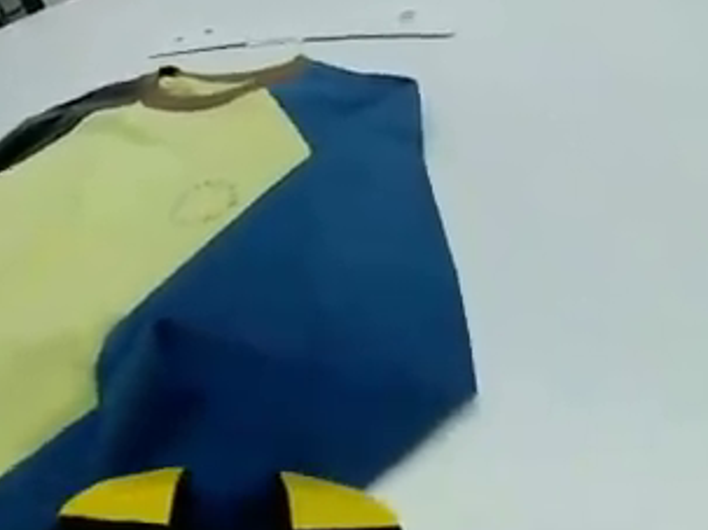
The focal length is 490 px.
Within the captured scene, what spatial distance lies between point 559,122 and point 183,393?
21.6 cm

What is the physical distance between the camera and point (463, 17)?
35.2 centimetres

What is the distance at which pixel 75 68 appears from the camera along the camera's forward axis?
0.484m

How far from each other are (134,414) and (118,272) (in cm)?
8.7

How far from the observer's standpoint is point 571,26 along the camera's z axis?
318 millimetres

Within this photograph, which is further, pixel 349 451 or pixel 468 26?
pixel 468 26

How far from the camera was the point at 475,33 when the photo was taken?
327 mm

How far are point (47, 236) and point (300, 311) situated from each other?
16.1 centimetres

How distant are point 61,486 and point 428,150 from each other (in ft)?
0.677

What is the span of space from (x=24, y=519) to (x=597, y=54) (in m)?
0.377

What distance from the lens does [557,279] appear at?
0.169 meters

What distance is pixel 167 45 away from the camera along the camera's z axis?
0.447 m

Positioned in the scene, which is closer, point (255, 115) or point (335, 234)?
point (335, 234)

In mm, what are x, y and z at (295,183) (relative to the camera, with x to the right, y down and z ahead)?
(-24, -34, 205)

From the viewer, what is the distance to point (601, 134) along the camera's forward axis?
0.729 feet

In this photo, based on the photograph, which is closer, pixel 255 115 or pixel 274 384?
pixel 274 384

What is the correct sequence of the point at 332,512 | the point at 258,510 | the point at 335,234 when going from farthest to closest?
the point at 335,234
the point at 258,510
the point at 332,512

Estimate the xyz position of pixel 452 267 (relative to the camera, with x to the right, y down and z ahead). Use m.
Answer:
(0.036, 0.001, 0.176)

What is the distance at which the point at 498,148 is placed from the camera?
8.92 inches

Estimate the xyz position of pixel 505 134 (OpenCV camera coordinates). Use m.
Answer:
(0.078, -0.062, 0.233)

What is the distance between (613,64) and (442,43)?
4.82 inches

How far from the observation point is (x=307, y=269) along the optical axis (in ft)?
0.552

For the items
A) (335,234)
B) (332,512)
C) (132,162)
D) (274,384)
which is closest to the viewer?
(332,512)
